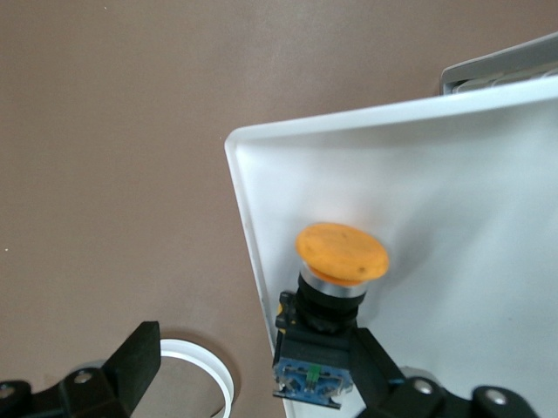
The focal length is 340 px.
Prompt: Compute the depth of the button at x=340, y=256 in camera coordinates. Give it in cm.
Response: I'd say 13.9 cm.

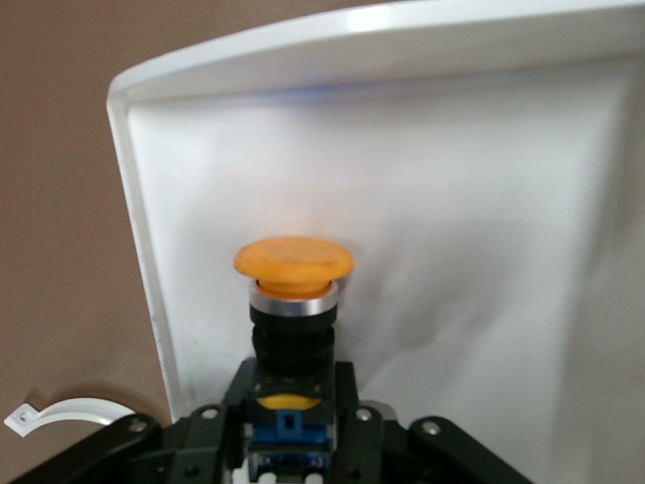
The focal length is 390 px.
Prompt: Compute the depth of the white drawer floor at x=484, y=222 in camera coordinates. Give it in cm.
Response: I'd say 14.4 cm.

